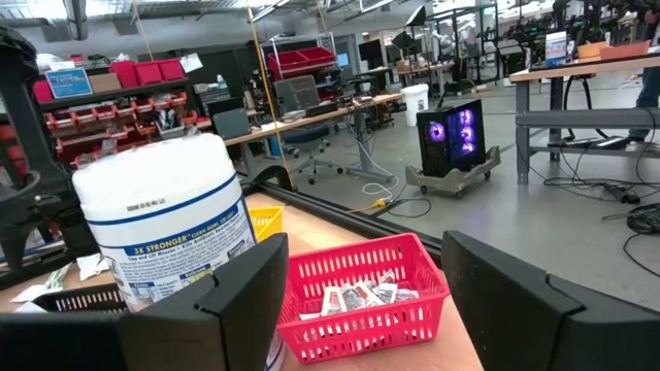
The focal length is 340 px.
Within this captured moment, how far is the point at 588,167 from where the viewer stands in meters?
2.46

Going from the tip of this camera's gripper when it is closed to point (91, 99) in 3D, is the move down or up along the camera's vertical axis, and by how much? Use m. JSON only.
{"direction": "up", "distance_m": 0.462}

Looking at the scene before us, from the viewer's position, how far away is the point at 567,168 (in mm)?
2520

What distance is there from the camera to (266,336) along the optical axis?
0.08 m

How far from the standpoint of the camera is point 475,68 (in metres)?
4.48

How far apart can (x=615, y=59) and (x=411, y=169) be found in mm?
1504

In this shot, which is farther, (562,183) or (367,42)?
(367,42)

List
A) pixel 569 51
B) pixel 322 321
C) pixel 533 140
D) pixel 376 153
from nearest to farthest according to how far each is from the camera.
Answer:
pixel 322 321 < pixel 569 51 < pixel 533 140 < pixel 376 153

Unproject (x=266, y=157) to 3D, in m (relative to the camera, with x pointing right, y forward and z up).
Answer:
(-0.678, 3.535, 0.322)

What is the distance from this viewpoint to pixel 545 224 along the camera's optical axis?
6.151 ft

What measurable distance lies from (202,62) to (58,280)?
3711 mm

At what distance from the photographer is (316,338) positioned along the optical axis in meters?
0.30

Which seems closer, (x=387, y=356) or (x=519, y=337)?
(x=519, y=337)

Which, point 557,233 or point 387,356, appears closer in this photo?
point 387,356

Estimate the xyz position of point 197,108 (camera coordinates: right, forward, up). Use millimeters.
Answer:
(-818, 2043, 484)

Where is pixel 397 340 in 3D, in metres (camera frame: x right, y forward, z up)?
(0.062, 0.307, -0.141)

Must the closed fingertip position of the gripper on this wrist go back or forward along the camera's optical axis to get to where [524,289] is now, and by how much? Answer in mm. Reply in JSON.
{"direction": "back", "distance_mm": 43}

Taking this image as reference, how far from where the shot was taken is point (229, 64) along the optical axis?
3936 mm

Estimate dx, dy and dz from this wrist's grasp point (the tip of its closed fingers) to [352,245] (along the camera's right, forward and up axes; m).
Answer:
(0.014, 0.273, -0.048)

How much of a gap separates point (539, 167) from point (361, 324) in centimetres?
288.0

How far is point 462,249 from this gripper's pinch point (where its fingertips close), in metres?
0.03

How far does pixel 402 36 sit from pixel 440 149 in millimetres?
2463

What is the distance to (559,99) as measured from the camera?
2.17m

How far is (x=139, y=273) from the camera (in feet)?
0.62

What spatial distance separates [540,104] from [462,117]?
526mm

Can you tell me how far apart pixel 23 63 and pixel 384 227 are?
0.68 metres

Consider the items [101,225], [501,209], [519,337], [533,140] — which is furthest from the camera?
[533,140]
